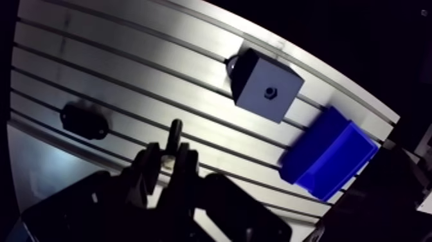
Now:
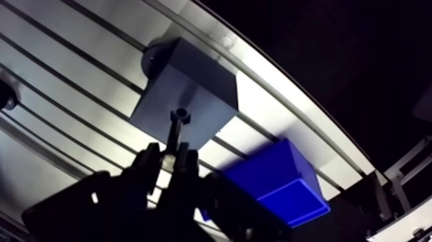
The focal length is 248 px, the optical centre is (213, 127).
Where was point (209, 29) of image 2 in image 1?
[266, 38]
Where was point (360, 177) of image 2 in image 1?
[392, 127]
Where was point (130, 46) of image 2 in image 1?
[215, 61]
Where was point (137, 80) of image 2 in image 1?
[223, 85]
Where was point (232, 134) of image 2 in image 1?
[295, 112]
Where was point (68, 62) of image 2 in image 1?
[163, 82]
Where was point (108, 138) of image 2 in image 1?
[199, 141]
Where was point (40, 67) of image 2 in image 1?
[135, 92]
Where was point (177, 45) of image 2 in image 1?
[254, 50]
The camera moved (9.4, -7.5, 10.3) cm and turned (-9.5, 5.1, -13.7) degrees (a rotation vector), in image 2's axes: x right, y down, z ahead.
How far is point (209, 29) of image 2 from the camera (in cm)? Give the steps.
Match in image 1: (266, 38)
Lens distortion: too large to triangulate
Depth by eye ≈ 23.6 cm
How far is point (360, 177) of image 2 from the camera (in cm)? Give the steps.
Match in image 1: (392, 127)
Lens distortion: too large to triangulate
Depth by eye ≈ 37.3 cm
